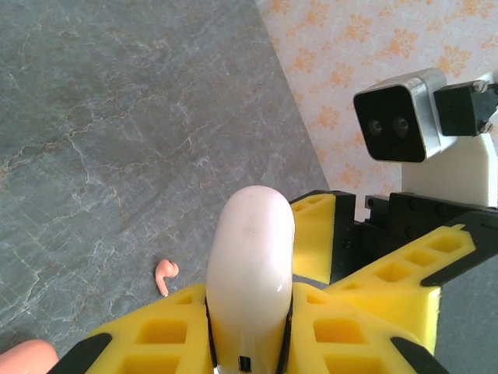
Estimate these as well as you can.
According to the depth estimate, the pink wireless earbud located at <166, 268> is 0.276m from the camera.
